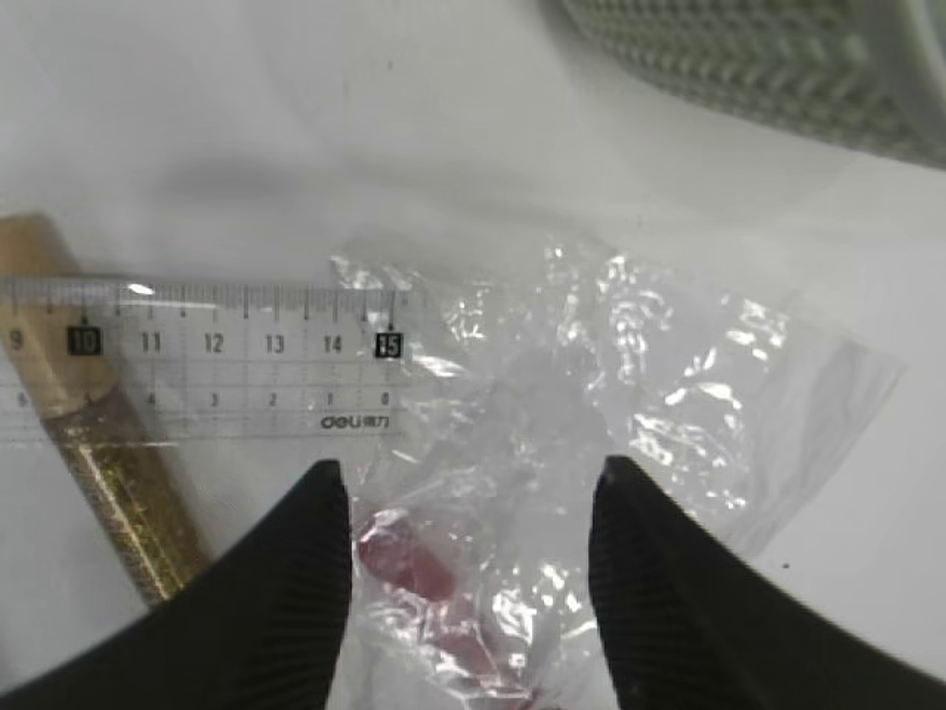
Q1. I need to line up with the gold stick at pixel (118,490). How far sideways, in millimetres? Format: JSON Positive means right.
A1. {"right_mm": -63}

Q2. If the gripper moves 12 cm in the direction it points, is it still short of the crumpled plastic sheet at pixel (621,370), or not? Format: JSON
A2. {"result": false}

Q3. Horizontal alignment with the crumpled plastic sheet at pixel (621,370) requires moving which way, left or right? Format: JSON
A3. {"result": "right"}

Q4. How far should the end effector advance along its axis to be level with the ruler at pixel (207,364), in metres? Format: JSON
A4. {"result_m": 0.014}

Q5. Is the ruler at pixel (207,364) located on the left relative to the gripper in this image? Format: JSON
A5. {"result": true}

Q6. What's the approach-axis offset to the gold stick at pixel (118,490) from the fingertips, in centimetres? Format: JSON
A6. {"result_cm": 1.0}

